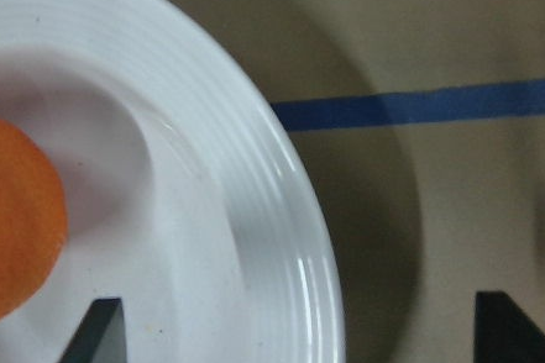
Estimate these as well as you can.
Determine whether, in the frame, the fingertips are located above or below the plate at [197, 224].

Below.

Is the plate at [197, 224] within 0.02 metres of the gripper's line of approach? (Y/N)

N.

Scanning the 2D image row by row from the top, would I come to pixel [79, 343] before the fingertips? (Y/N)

N.

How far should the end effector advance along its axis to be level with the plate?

0.039 metres.

